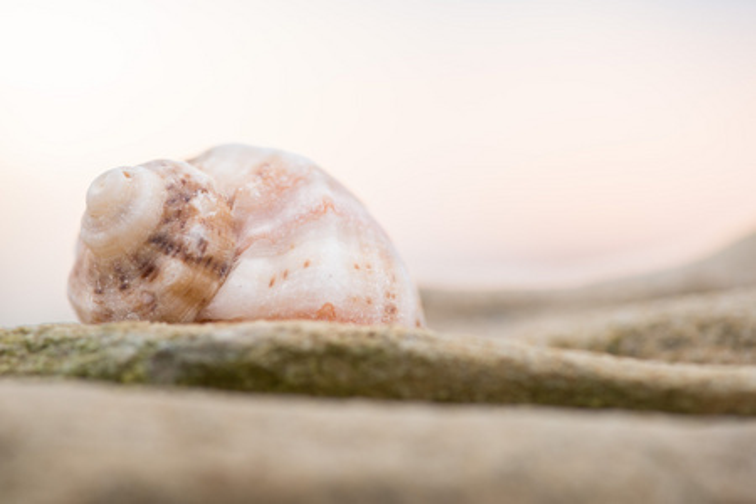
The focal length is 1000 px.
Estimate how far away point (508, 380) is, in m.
0.123
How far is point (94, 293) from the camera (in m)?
0.158
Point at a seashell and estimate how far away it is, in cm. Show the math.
Location: (241, 242)
Edges: (83, 236), (402, 262)
Apparent size = sqrt((402 - 83)^2 + (262 - 236)^2) = 320 px
Physical size ≈ 5.0 cm
Distance = focal length * physical size / apparent size = 1000 * 5.0 / 320 = 15.6 cm
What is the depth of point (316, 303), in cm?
15.0
